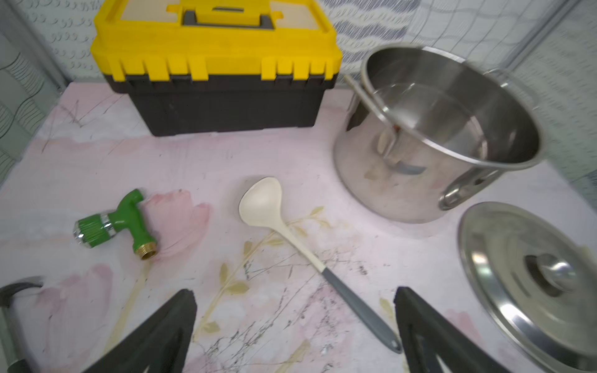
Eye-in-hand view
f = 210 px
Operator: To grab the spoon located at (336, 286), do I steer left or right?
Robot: Right
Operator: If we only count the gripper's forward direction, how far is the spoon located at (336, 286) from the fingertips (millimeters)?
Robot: Roughly 142 mm
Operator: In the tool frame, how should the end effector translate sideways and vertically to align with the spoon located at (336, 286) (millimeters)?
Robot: 60 mm right, 173 mm down
